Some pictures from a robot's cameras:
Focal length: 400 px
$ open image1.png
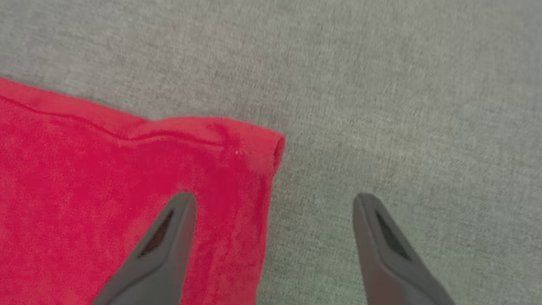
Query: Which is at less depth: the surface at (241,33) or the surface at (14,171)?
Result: surface at (14,171)
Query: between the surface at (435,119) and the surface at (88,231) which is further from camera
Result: surface at (435,119)
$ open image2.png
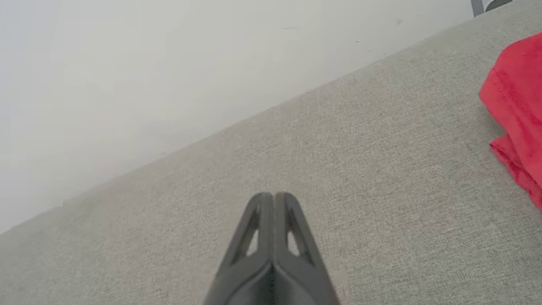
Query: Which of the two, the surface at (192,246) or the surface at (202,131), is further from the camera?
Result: surface at (202,131)
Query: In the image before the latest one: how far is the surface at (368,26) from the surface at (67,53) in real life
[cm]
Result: 14.0
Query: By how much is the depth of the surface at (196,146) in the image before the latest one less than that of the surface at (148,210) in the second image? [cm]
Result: 25.0
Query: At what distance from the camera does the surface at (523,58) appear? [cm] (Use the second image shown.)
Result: 25.0
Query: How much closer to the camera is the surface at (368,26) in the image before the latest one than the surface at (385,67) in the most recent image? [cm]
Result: 21.4
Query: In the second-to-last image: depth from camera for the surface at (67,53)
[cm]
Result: 17.1
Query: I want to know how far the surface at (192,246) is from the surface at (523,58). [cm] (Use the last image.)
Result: 27.1
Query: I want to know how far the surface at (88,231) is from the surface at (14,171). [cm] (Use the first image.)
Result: 3.9
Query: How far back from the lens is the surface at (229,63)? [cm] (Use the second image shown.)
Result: 64.1
